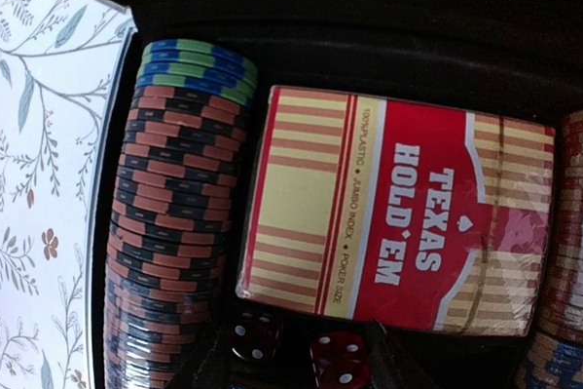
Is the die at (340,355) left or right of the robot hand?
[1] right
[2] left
1
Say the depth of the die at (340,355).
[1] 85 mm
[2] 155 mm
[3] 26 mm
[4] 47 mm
1
